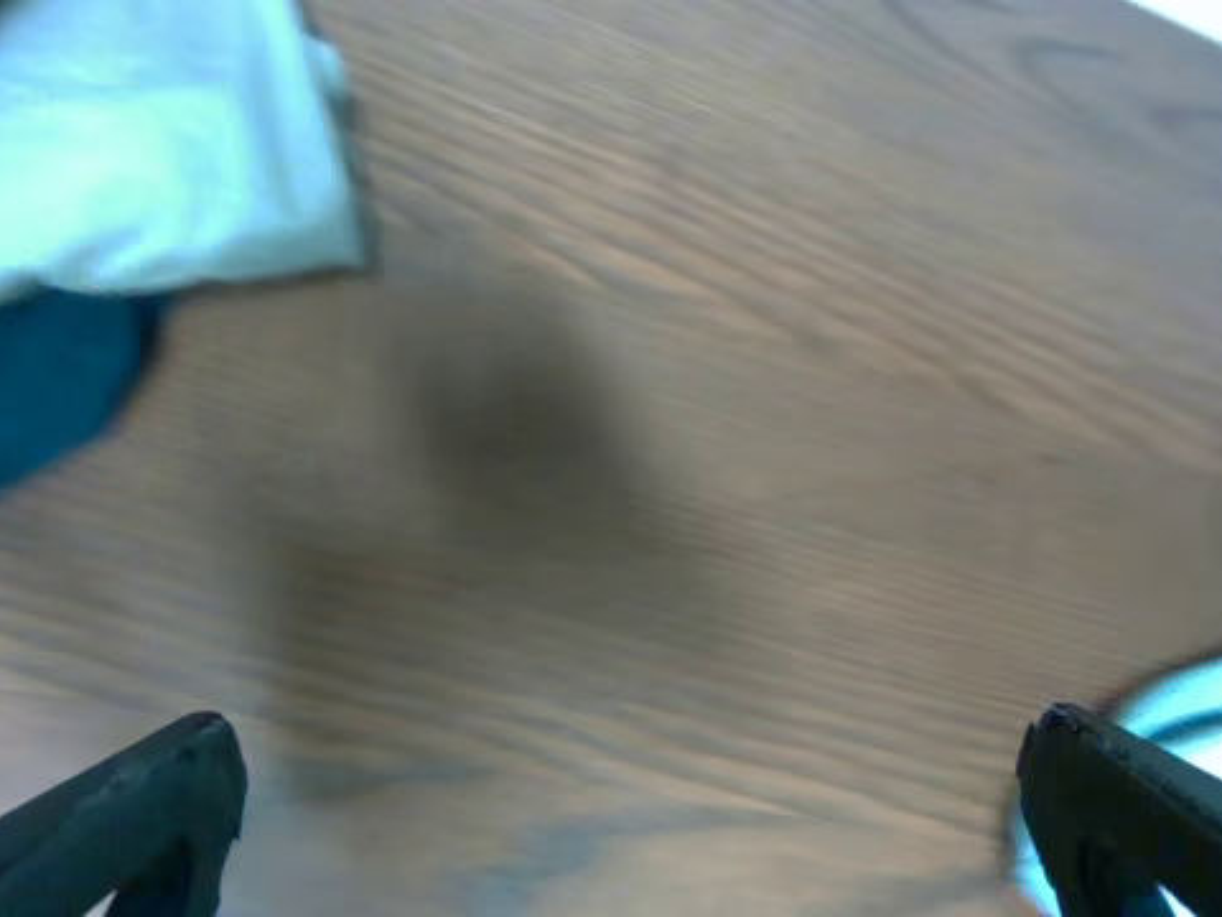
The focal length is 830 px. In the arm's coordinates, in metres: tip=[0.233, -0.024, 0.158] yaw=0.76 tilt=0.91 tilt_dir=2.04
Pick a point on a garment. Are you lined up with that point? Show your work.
Garment: pixel (128, 115)
Where the gripper would land, going straight down: (434, 786)
Gap right in the picture: about -0.102 m
Gap up in the picture: about 0.157 m
Picture right, in the arm's axes = (cos(yaw), sin(yaw)) = (cos(0.76), sin(0.76)) = (0.725, 0.689)
Picture up, in the arm's axes = (-sin(yaw), cos(yaw)) = (-0.689, 0.725)
Move = gap right * picture right + gap up * picture up = -0.102 * (0.725, 0.689) + 0.157 * (-0.689, 0.725) = (-0.182, 0.044) m
Target = tip + move = (0.233, -0.024) + (-0.182, 0.044) = (0.051, 0.020) m
Length of the move = sqrt((-0.182)^2 + 0.044^2) = 0.187 m
Lined up (within 0.02 m)? 0.187 >= 0.02, so no
